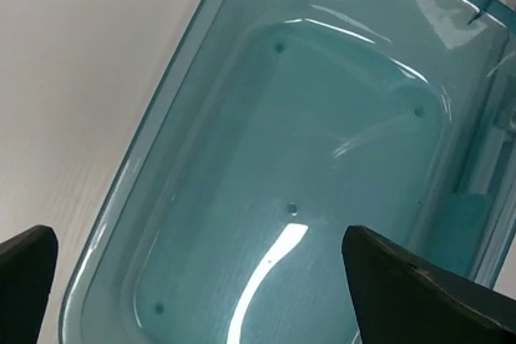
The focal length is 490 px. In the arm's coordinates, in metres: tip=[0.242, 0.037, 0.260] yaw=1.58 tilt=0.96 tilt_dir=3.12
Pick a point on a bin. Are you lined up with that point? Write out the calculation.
Bin: at (310, 239)
Spot straight below the gripper: (190, 221)
Gap right in the picture ≈ 0.099 m
Gap up in the picture ≈ -0.016 m
Picture right, in the arm's axes = (cos(yaw), sin(yaw)) = (cos(1.58), sin(1.58)) = (-0.009, 1.000)
Picture up, in the arm's axes = (-sin(yaw), cos(yaw)) = (-1.000, -0.009)
Move = gap right × picture right + gap up × picture up = 0.099 × (-0.009, 1.000) + (-0.016) × (-1.000, -0.009) = (0.015, 0.099) m
Target = tip + move = (0.242, 0.037) + (0.015, 0.099) = (0.257, 0.136) m
Distance to move = √(0.015² + 0.099²) = 0.100 m
Lined up (within 0.02 m)? 0.100 ≥ 0.02, so no
